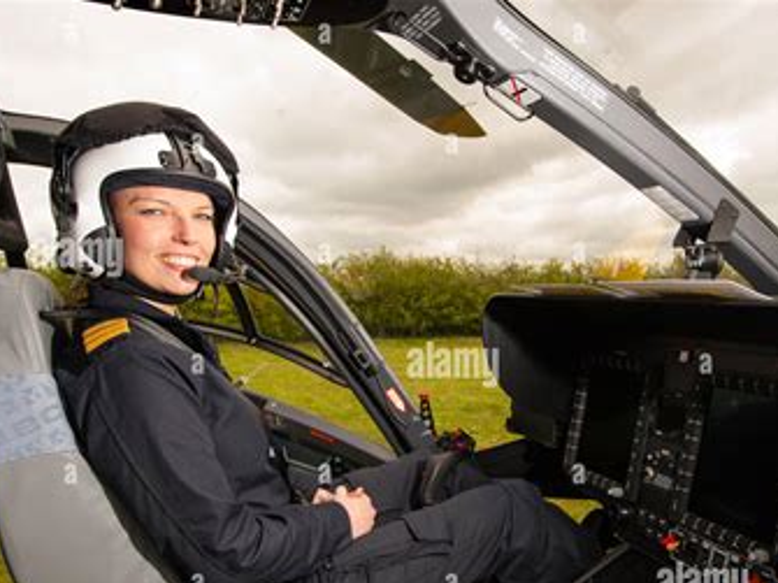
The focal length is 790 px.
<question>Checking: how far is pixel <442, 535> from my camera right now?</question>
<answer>134 cm, roughly.</answer>
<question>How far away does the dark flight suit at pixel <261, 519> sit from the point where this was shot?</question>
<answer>Close to 113 cm.</answer>
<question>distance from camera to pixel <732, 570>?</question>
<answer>The depth is 127 cm.</answer>
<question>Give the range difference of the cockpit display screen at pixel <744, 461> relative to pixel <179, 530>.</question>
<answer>21 cm behind.</answer>
